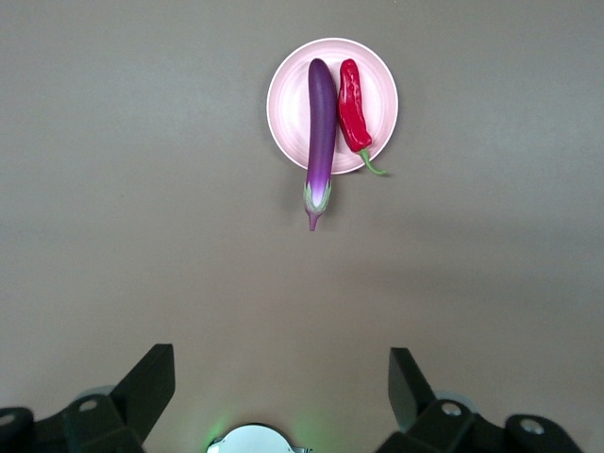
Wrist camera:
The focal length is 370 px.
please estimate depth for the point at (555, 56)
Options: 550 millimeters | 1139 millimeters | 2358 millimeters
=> 550 millimeters
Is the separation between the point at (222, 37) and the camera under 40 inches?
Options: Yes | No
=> Yes
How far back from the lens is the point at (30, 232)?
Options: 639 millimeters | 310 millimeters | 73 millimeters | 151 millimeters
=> 639 millimeters
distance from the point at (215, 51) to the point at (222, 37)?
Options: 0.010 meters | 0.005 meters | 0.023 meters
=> 0.023 meters
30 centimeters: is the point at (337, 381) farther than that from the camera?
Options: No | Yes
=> Yes
